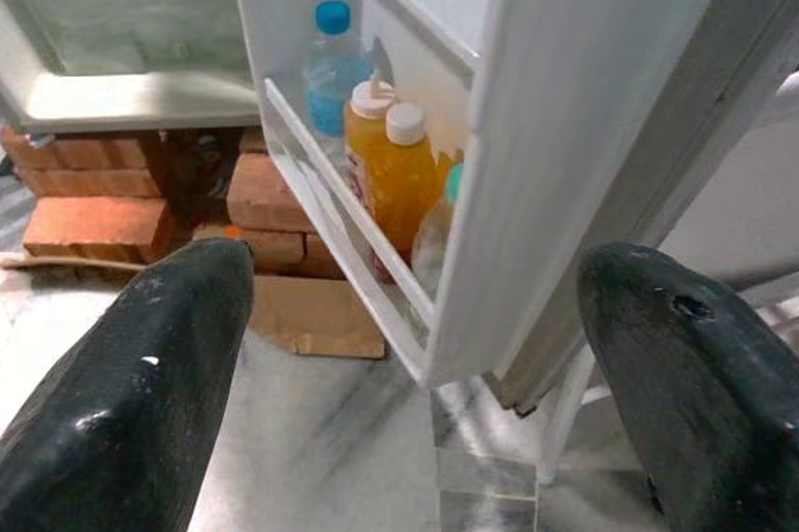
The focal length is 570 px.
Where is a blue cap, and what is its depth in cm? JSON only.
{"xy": [333, 13], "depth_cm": 45.5}
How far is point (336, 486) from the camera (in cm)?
74.5
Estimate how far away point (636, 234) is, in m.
0.321
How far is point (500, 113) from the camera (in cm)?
22.8
